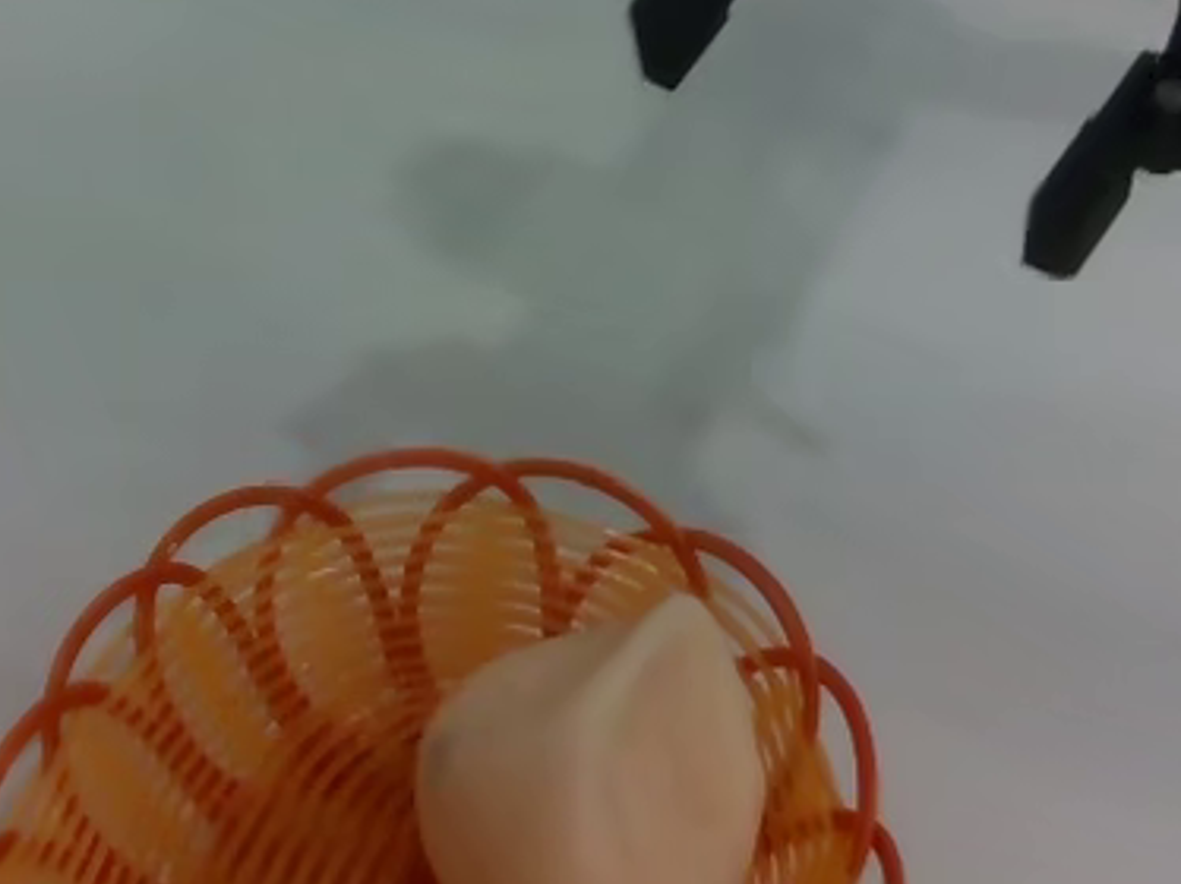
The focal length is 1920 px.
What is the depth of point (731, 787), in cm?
29.5
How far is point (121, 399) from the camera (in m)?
0.424
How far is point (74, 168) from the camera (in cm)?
48.9
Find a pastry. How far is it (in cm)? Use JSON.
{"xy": [592, 787], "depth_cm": 28.0}
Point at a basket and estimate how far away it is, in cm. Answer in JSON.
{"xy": [282, 740], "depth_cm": 33.1}
